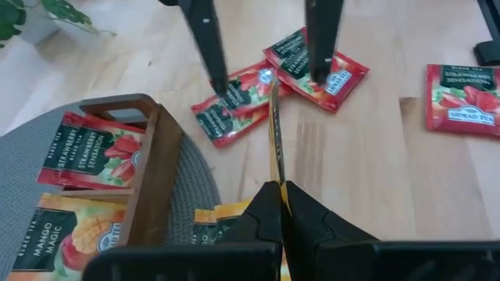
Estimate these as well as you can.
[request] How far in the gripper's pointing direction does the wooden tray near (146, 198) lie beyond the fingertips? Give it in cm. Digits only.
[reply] 7.7
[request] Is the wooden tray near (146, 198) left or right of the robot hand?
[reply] left
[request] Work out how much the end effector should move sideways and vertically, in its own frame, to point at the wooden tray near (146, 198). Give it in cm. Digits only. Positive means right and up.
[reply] -9.5, -5.5
